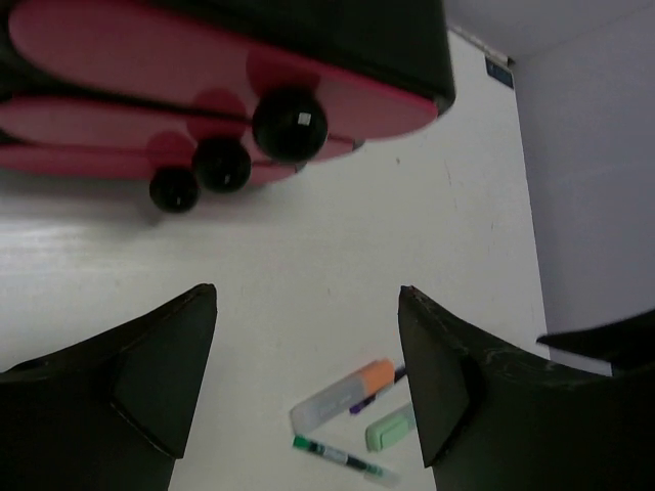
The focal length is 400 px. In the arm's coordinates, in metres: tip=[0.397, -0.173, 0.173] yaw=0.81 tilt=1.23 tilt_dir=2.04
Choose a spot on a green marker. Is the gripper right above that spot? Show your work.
Green marker: at (376, 473)
Spot straight below the gripper: (146, 310)
Error right in the picture ≈ 0.226 m
Error up in the picture ≈ -0.146 m
Picture right, in the arm's axes = (cos(yaw), sin(yaw)) = (cos(0.81), sin(0.81)) = (0.689, 0.724)
Picture up, in the arm's axes = (-sin(yaw), cos(yaw)) = (-0.724, 0.689)
Move = error right × picture right + error up × picture up = 0.226 × (0.689, 0.724) + (-0.146) × (-0.724, 0.689) = (0.261, 0.063) m
Target = tip + move = (0.397, -0.173) + (0.261, 0.063) = (0.658, -0.110) m
Length of the move = √(0.261² + 0.063²) = 0.268 m
Lined up (within 0.02 m)? 0.268 ≥ 0.02, so no
